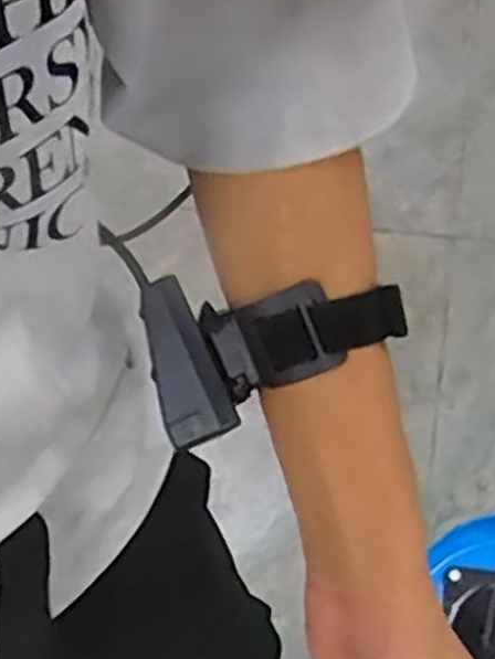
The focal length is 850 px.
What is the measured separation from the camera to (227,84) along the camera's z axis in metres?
0.306

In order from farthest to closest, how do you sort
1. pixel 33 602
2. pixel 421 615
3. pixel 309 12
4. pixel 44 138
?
1. pixel 33 602
2. pixel 421 615
3. pixel 309 12
4. pixel 44 138

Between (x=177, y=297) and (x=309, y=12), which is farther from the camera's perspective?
(x=177, y=297)

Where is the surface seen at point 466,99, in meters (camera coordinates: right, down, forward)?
(0.399, -0.415, 1.572)

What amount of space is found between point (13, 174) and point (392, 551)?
0.661 ft

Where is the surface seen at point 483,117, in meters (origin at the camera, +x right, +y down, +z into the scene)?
(0.426, -0.381, 1.560)

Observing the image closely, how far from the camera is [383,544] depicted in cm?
33.3

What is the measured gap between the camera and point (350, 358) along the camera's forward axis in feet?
1.111

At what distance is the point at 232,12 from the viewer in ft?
0.958

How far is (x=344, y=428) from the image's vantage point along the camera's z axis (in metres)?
0.338

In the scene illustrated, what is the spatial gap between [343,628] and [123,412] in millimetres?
164

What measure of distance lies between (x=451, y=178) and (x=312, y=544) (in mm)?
1329

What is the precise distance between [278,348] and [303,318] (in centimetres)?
1.6

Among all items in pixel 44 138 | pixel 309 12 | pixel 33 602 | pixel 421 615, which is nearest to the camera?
pixel 44 138

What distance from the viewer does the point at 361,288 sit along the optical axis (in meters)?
0.337

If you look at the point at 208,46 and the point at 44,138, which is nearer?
the point at 44,138

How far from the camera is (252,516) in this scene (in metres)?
1.287

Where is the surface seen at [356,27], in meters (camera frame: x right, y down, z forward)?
(0.037, -0.101, 0.293)

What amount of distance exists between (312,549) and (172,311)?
0.375ft

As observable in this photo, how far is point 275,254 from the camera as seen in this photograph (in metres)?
0.337

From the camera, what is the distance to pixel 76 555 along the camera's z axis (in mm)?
449

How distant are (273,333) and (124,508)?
173 millimetres

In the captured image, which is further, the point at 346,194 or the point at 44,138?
the point at 346,194
